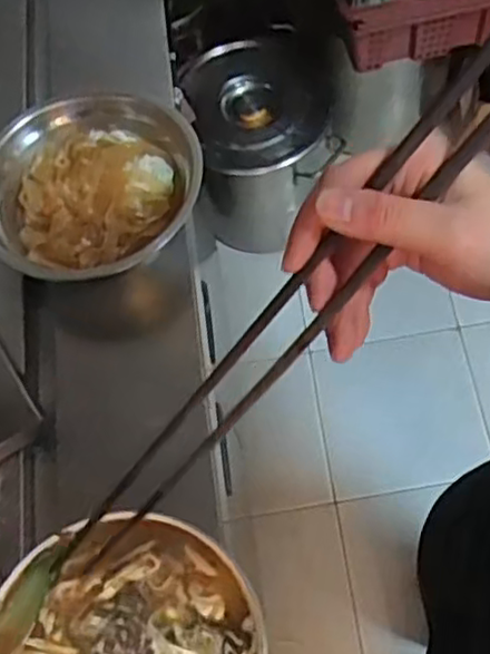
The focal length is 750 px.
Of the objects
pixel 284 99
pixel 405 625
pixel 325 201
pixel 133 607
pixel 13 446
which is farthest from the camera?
pixel 284 99

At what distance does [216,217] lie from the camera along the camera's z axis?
148.9 cm

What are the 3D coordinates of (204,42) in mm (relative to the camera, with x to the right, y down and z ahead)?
(-74, -527, 1405)

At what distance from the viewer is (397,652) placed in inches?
47.79

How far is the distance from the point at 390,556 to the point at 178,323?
782 mm

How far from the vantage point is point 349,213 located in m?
0.304

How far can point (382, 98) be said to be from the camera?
1521 millimetres

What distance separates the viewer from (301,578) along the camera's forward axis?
1263 millimetres

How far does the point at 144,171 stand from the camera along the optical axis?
67.8cm

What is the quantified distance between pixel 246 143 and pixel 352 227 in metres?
1.067

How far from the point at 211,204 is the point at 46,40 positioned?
0.576 m

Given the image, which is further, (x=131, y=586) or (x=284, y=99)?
(x=284, y=99)

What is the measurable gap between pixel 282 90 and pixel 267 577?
85.6 centimetres

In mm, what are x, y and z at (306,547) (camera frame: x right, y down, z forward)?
(107, 379, 1292)

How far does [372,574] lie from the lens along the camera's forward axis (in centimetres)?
126.7

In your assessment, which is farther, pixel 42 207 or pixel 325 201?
pixel 42 207

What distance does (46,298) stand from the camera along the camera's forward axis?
68.7 cm

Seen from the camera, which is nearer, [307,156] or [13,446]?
[13,446]

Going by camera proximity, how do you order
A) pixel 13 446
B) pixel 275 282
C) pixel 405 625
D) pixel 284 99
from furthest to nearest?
pixel 275 282, pixel 284 99, pixel 405 625, pixel 13 446

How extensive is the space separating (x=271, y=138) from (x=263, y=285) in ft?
1.135

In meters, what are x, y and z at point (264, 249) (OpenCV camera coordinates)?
(0.042, -0.163, 1.569)

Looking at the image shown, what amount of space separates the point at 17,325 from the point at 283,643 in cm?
80.8

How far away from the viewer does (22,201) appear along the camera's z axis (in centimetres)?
68.2
